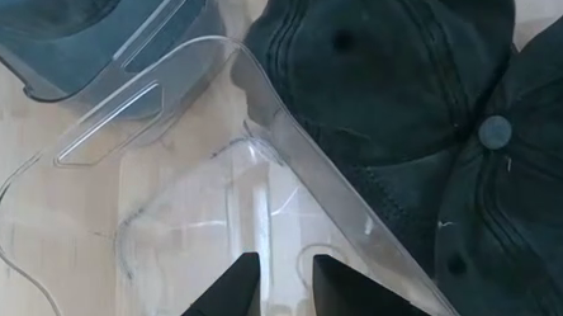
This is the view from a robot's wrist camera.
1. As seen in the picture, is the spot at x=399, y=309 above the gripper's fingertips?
no
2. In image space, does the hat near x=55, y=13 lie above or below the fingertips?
above
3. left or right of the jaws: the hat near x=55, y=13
left
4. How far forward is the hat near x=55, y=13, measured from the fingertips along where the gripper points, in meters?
around 0.186 m
